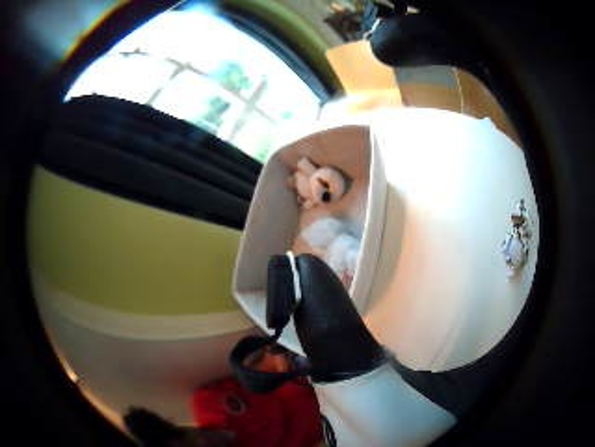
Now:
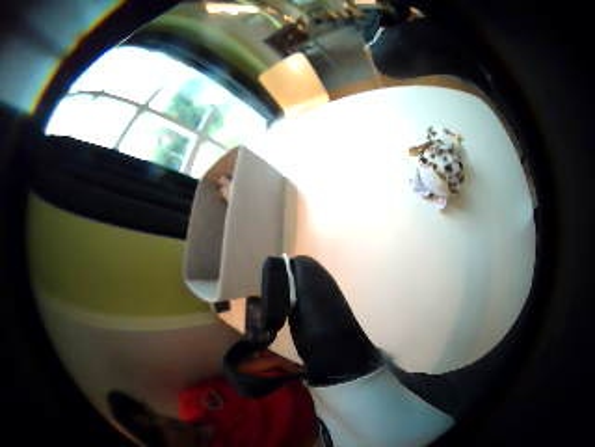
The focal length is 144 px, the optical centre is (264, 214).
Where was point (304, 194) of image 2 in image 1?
[413, 222]
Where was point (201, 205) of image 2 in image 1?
[265, 199]
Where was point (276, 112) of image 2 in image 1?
[332, 92]
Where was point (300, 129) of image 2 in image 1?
[404, 131]
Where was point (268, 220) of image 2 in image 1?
[376, 250]
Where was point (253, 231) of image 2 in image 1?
[367, 269]
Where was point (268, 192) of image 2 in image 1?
[382, 212]
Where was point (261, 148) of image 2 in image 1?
hidden
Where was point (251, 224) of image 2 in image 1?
[369, 260]
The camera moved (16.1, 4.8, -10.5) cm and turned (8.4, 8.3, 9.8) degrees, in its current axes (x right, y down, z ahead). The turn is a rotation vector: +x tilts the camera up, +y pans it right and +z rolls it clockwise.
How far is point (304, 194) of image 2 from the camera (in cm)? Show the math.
In image 1: (413, 222)
Lens distortion: too large to triangulate
Depth by eye ≈ 33.8 cm
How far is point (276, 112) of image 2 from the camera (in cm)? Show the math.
In image 1: (332, 92)
Lens distortion: too large to triangulate
Depth by eye ≈ 137.0 cm
